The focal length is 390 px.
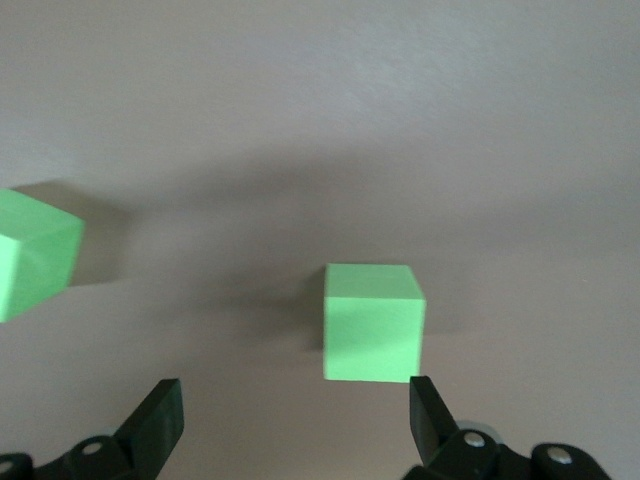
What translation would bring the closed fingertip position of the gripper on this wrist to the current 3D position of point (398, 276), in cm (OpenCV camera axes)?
(6.3, -3.6, 10.3)

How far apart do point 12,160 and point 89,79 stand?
84mm

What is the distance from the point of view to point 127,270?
0.295 m

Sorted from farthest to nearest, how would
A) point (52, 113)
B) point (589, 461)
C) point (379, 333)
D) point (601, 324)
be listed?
point (601, 324), point (52, 113), point (379, 333), point (589, 461)

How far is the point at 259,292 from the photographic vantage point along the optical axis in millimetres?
297

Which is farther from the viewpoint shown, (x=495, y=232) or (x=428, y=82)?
(x=495, y=232)

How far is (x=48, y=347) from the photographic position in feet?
1.040

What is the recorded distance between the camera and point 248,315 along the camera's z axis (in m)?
0.303

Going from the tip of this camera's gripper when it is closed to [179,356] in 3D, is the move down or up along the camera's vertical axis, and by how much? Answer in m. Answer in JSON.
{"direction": "down", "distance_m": 0.034}

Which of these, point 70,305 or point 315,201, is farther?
point 70,305

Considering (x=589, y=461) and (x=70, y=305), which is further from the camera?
(x=70, y=305)

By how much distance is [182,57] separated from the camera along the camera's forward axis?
0.819ft

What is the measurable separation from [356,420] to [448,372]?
88mm

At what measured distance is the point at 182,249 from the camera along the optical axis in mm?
288

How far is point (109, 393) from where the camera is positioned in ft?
1.077

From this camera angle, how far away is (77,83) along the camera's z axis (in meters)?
0.256

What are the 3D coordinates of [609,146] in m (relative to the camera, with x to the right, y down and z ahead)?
(0.194, -0.064, 0.259)

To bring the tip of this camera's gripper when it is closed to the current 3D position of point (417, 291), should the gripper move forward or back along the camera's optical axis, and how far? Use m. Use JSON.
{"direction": "forward", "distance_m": 0.082}

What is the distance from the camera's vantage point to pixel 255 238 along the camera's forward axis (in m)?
0.284

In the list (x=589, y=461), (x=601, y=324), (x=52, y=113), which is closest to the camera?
(x=589, y=461)

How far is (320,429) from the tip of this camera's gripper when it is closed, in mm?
199

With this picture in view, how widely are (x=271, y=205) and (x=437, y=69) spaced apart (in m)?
0.142

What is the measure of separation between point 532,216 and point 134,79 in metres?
0.290

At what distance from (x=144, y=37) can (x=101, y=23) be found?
28mm

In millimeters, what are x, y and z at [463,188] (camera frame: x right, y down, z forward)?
(99, -37, 270)

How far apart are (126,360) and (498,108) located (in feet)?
1.120

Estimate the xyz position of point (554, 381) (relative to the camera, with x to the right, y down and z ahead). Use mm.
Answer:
(190, 115, 314)
